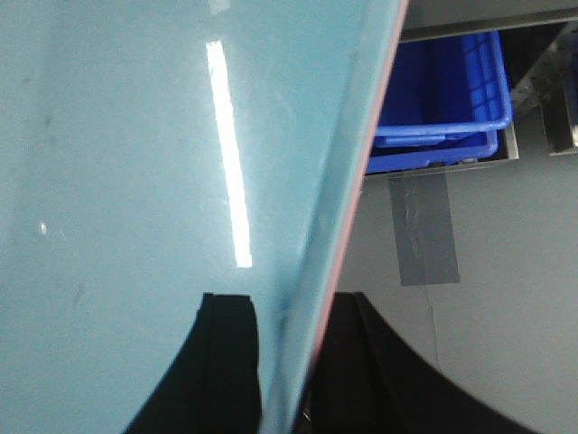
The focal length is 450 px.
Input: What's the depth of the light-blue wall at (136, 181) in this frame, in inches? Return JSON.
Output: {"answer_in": 7.4}
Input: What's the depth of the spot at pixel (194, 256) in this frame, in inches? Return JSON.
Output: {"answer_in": 7.2}
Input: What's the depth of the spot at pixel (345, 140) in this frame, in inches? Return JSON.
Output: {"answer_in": 6.7}
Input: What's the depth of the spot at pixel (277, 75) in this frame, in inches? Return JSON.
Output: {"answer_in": 7.2}
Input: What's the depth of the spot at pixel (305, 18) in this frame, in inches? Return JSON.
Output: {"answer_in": 7.3}
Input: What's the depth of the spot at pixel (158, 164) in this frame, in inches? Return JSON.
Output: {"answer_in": 7.4}
